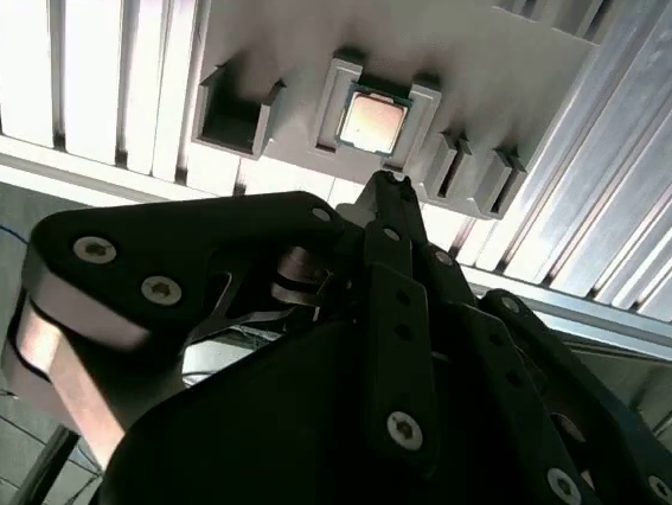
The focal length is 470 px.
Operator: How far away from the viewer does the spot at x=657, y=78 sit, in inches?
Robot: I'd say 10.4 in.
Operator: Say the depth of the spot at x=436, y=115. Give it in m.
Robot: Maybe 0.279 m.
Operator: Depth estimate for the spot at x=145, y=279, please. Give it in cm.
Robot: The camera is 7.6 cm from the spot at x=145, y=279.
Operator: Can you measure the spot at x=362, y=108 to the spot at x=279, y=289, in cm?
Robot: The distance is about 18.2 cm.
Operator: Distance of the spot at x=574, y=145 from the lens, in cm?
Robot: 28.9 cm from the camera.
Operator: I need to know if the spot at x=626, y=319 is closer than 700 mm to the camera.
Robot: yes
